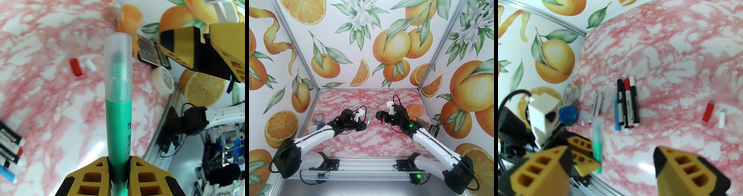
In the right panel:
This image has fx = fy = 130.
Query: Does the loose red cap at (x=707, y=112) appear on the left or right relative to the tool tip?
Result: Right
Query: how far till the fingertips are even with the loose red cap at (x=707, y=112)
In millimeters, please.
Result: Approx. 97 millimetres
